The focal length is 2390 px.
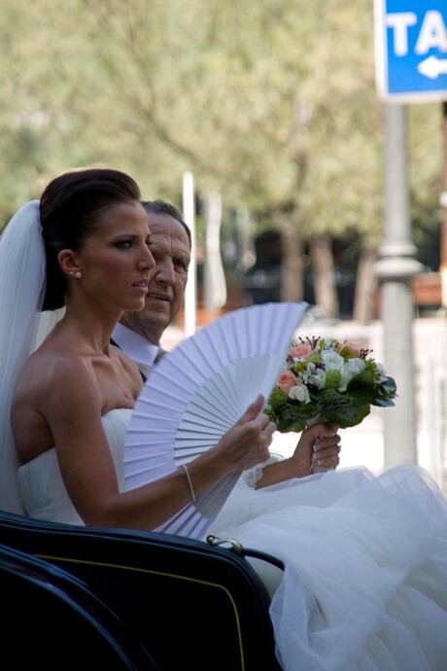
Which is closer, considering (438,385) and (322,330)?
(438,385)

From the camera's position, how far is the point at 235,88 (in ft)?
141

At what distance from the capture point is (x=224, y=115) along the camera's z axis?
43.7 meters

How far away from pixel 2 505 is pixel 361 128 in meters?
40.6

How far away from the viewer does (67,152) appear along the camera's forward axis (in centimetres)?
4703

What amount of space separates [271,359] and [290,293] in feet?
173

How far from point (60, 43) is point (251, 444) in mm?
38433

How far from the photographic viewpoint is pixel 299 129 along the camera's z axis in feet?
150

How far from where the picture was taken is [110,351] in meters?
6.21

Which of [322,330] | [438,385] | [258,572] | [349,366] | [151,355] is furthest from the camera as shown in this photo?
[322,330]

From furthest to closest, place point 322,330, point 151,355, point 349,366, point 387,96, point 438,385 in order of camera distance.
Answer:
point 322,330 > point 438,385 > point 387,96 > point 151,355 > point 349,366

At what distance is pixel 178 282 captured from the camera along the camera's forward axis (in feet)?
25.1

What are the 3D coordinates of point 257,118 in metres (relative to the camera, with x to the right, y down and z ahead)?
(0.62, -4.01, 44.19)

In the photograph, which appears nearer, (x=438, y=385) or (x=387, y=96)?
(x=387, y=96)

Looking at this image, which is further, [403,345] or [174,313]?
[403,345]

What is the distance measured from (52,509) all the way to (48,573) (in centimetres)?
84

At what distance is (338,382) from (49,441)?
1.09m

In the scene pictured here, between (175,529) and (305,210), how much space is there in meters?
44.6

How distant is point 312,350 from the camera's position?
6.55 m

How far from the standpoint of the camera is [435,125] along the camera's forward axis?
160 ft

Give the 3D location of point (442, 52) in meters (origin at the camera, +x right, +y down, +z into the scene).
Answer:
(1.23, -1.59, 13.48)

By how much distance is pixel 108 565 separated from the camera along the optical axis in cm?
469

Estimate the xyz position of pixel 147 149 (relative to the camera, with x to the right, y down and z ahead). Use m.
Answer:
(-1.46, -3.55, 45.69)
